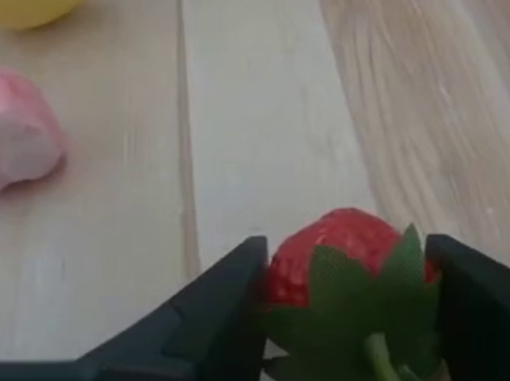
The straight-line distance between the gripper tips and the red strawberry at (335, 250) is 2.5 centimetres.
